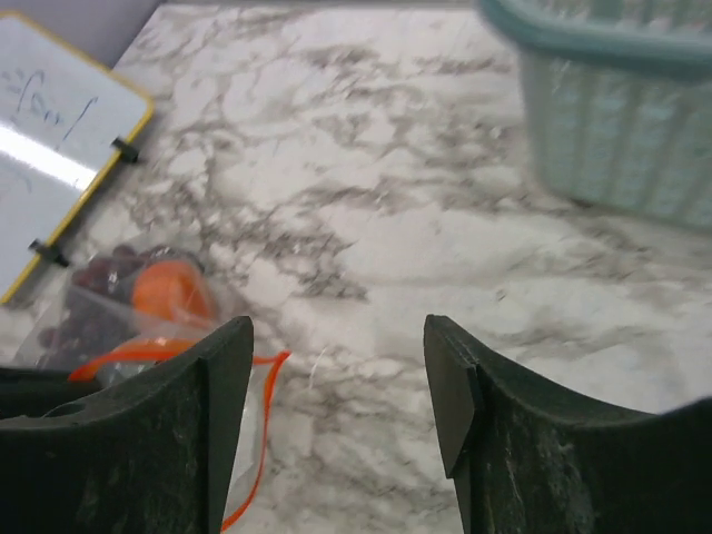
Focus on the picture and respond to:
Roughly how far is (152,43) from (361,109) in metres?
0.40

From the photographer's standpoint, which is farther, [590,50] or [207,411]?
[590,50]

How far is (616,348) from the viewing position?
284 mm

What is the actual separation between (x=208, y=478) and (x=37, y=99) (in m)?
0.58

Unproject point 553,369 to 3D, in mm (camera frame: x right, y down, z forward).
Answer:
(131, 67, 292)

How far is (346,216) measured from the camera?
15.67 inches

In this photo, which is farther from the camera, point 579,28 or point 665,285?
point 665,285

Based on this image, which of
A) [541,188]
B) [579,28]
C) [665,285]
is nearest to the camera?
[579,28]

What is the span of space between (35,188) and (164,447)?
54.7 centimetres

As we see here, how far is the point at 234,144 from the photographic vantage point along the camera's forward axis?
48.9 centimetres

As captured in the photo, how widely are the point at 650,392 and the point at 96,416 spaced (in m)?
0.30

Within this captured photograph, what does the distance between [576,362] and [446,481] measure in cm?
11.7

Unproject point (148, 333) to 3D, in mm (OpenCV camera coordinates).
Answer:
(-158, 48, 328)

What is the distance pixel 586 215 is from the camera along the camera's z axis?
0.33 metres

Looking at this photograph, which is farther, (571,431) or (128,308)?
(128,308)

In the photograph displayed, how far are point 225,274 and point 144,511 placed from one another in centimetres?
36.2

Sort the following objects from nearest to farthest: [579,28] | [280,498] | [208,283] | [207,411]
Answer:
[207,411] < [579,28] < [280,498] < [208,283]

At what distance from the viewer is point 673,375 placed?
0.27 metres

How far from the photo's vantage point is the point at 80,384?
242mm

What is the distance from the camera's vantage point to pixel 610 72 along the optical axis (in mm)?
199

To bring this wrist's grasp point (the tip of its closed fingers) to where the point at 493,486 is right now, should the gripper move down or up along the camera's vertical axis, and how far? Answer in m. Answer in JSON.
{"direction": "down", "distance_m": 0.021}

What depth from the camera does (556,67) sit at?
214 mm

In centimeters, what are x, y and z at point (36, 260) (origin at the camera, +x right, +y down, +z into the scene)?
(-36.0, -0.9, 48.4)

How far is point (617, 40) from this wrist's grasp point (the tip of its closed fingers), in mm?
164

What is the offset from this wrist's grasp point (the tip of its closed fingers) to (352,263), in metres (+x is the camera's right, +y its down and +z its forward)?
(0.002, -0.023, 0.228)

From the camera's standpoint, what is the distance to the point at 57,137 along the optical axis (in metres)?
0.50

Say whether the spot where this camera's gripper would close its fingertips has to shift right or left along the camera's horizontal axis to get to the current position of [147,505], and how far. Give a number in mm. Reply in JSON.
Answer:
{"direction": "left", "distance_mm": 28}
